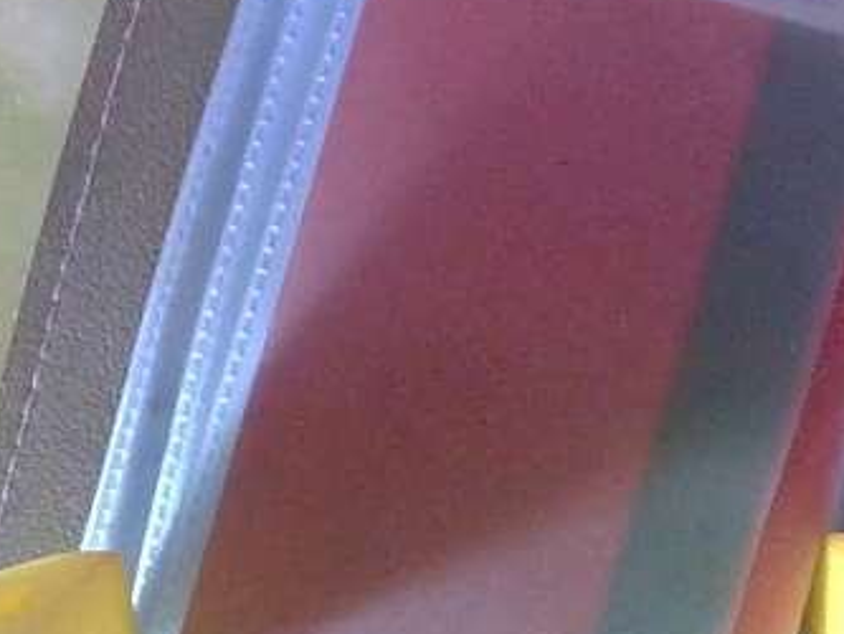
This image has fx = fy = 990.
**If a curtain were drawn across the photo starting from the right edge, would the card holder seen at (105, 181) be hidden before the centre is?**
no

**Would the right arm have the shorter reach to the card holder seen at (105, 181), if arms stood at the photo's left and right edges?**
no

